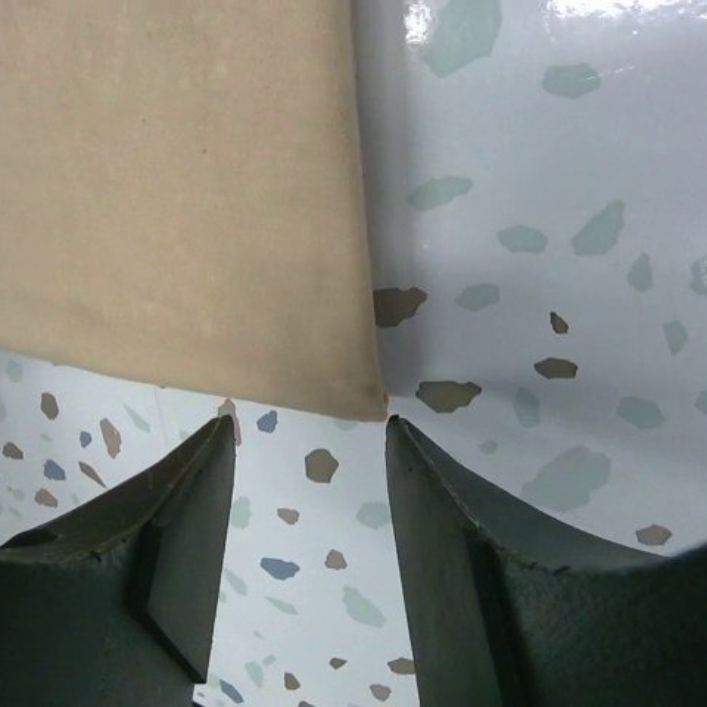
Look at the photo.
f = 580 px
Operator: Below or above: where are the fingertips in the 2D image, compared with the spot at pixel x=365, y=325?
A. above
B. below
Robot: B
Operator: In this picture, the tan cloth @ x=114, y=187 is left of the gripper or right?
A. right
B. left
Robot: B
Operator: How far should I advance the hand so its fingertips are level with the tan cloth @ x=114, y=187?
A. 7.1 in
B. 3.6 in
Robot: B
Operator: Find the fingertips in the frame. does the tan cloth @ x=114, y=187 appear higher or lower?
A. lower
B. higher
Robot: B
